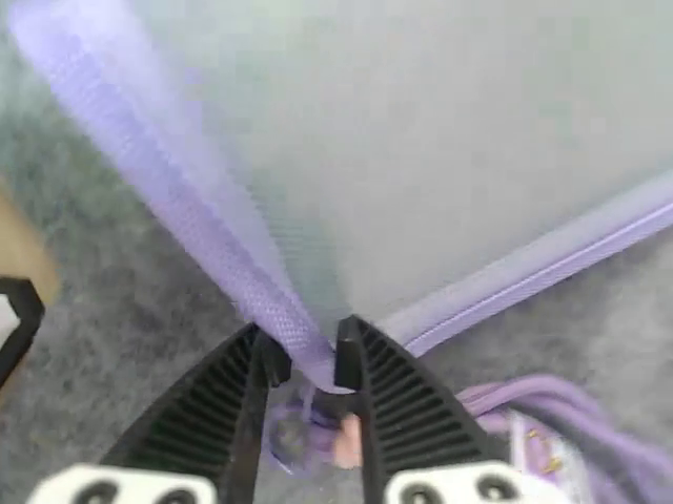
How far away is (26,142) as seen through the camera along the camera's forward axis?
5.49 inches

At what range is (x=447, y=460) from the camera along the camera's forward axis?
83 mm

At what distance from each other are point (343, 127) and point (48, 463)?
143 mm

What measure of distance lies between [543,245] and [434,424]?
2.99 inches

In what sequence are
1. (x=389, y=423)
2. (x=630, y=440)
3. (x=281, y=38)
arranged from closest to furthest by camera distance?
(x=389, y=423) < (x=281, y=38) < (x=630, y=440)

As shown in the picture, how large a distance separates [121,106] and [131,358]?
3.01 inches

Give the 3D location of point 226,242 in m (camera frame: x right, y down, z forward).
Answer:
(-0.032, -0.003, 0.126)

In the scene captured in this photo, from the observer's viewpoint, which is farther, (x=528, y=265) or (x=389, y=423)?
(x=528, y=265)

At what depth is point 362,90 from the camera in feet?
0.443

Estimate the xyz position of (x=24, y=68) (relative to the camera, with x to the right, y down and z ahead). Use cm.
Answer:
(-9.3, -5.3, 13.6)

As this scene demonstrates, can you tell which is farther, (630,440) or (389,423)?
(630,440)

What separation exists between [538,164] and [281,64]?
8.0 centimetres

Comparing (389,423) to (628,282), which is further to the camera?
(628,282)

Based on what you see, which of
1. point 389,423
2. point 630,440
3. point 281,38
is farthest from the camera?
point 630,440

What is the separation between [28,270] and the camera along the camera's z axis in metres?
0.145

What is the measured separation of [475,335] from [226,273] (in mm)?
79

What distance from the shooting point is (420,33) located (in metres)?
0.136

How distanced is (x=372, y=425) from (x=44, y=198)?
0.118 meters

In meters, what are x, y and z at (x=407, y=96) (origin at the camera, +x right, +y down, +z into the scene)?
(0.018, -0.045, 0.136)

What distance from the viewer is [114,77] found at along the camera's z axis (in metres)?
0.127

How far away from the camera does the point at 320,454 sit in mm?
155

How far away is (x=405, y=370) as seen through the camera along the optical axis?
4.15 inches

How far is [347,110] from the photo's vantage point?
13.6cm
